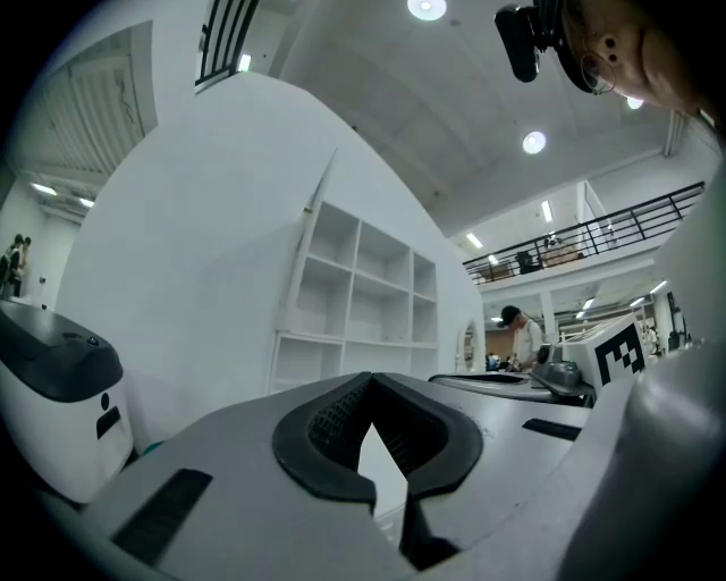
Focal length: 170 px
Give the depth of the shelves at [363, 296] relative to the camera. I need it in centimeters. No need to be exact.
It's about 108 cm away.

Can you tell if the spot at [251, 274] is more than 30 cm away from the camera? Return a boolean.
True

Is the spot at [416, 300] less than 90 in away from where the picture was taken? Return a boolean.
True

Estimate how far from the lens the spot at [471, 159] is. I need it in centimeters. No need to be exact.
It's about 351 cm away.

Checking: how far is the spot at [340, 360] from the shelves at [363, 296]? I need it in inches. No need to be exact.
They're about 19 in apart.

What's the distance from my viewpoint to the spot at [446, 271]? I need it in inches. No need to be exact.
That's 71 in.

